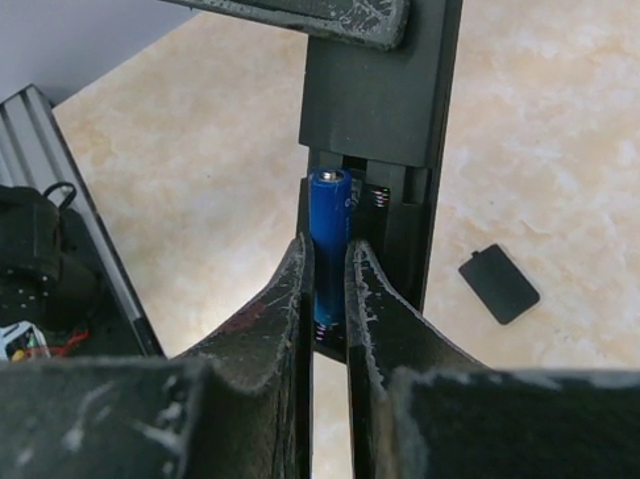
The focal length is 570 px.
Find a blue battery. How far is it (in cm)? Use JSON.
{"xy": [331, 180], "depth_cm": 13.3}
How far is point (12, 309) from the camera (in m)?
0.421
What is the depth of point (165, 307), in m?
0.502
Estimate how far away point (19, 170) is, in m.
0.618
